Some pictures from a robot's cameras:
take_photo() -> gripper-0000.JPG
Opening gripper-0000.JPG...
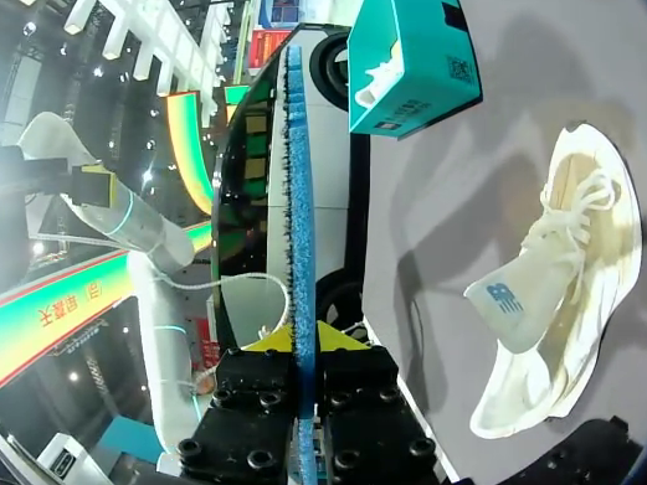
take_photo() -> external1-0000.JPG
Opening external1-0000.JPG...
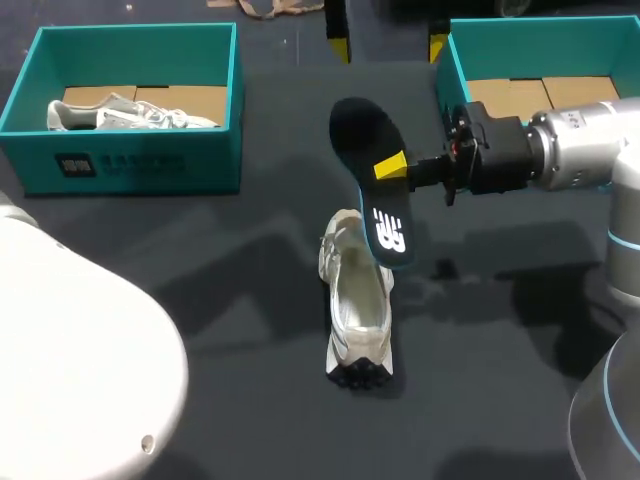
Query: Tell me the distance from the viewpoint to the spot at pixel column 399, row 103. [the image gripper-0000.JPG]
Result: Roughly 0.40m from the viewpoint.
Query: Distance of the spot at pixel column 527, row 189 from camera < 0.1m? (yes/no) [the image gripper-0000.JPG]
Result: no
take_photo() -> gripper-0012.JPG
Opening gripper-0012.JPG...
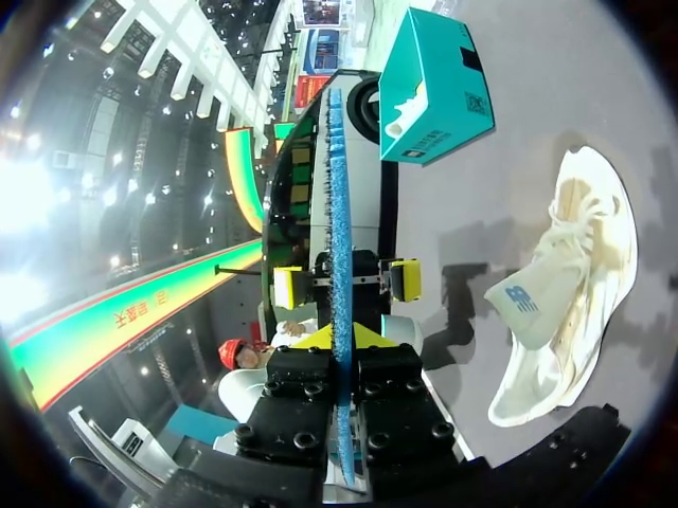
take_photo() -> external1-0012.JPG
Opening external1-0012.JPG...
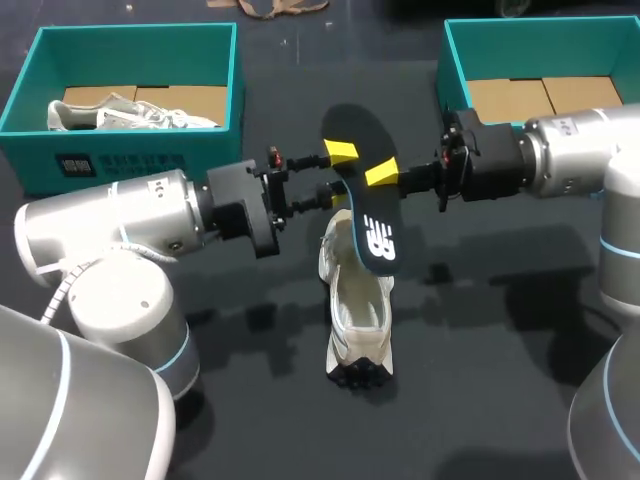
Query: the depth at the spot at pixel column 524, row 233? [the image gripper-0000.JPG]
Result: Looks like 0.26m.
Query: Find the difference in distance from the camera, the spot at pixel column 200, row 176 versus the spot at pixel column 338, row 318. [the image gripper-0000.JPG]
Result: by 2.96m
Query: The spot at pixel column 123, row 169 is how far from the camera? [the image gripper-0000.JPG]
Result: About 4.60m from the camera.
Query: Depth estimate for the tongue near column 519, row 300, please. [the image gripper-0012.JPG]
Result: Looks like 0.11m.
